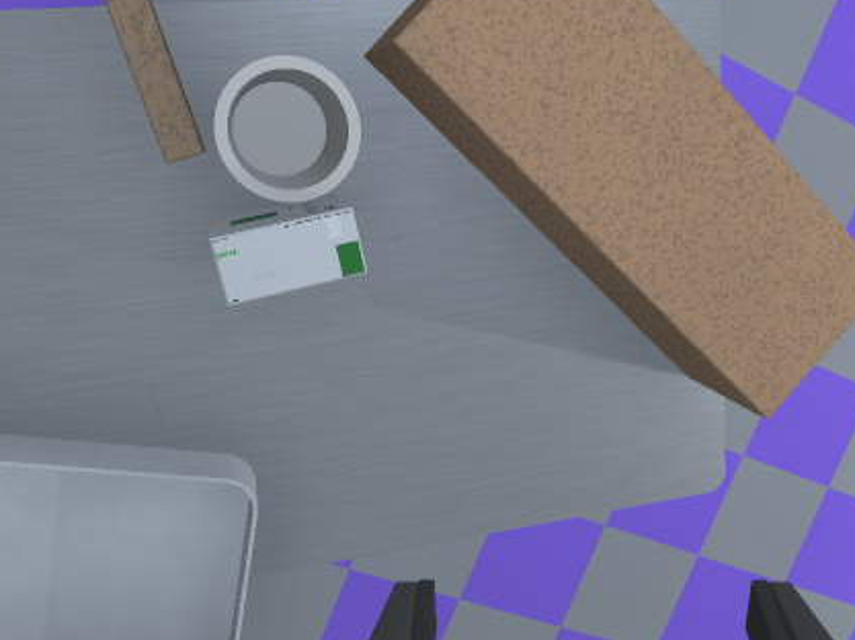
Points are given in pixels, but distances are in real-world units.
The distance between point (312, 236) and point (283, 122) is 8.3 cm.
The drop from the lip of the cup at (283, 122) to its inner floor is 5.8 cm.
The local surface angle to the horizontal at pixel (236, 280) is 0°.
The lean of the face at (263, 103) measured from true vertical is 90°.
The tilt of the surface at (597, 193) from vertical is 90°.
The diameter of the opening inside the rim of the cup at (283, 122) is 4.3 cm.
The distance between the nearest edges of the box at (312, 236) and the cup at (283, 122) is 0.5 cm.
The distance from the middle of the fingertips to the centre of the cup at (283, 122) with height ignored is 6.2 cm.
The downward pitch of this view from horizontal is 74°.
